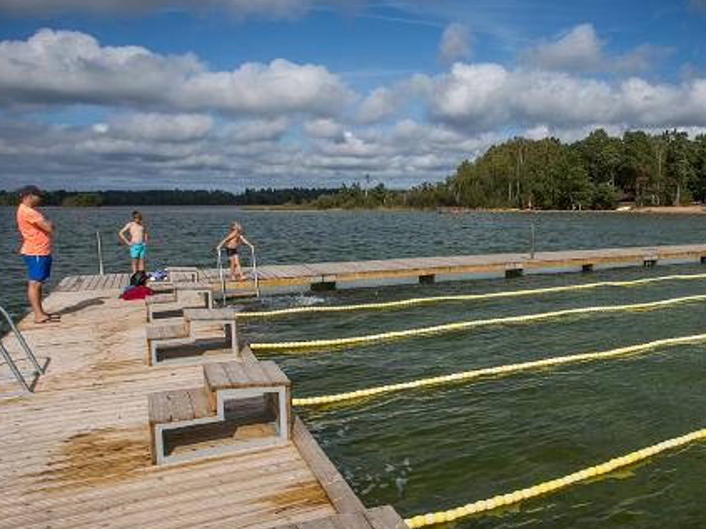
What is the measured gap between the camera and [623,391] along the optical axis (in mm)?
8489

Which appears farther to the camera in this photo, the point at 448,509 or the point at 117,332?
the point at 117,332

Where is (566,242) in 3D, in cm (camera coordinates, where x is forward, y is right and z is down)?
(3980, 1540, -155)

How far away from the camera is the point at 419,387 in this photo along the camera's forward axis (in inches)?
350

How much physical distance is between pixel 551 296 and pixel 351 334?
24.2 feet

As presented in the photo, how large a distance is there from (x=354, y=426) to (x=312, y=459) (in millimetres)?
2675

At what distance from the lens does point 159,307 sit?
10528 mm

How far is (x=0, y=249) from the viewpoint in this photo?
140ft

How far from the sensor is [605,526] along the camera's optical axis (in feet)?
16.7

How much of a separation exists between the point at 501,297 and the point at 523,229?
44.4 metres

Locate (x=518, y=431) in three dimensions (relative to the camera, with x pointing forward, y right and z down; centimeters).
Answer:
(715, 213, 216)

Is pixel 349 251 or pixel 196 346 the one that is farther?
pixel 349 251

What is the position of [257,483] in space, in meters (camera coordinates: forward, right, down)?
(4.60, -0.75, 1.75)

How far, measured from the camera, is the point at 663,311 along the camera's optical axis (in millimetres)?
14202

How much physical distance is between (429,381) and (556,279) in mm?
12519

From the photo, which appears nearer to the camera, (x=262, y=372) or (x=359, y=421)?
(x=262, y=372)

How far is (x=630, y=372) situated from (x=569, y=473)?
13.3 feet

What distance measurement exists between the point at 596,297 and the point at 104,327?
12.9 meters

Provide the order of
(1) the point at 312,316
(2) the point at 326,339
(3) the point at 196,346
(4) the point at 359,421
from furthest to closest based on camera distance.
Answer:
1. (1) the point at 312,316
2. (2) the point at 326,339
3. (3) the point at 196,346
4. (4) the point at 359,421

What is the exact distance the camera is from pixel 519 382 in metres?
9.03

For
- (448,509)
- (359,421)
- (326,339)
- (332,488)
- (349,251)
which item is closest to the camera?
(332,488)

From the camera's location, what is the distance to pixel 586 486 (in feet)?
19.0

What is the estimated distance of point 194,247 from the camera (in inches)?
1649
